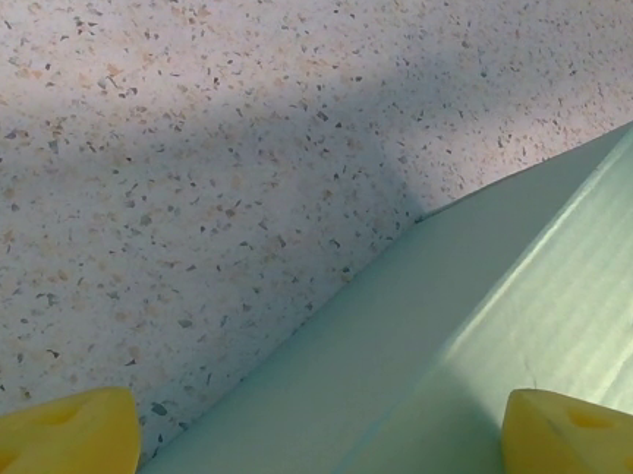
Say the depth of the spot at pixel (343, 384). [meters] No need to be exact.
0.12 m

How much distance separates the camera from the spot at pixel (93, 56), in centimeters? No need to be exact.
19 cm

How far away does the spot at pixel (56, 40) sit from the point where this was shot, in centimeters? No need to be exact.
18 cm

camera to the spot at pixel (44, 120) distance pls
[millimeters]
174 mm

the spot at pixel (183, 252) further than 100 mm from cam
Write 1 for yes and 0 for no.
1

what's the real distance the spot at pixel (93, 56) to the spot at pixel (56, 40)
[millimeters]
12 mm

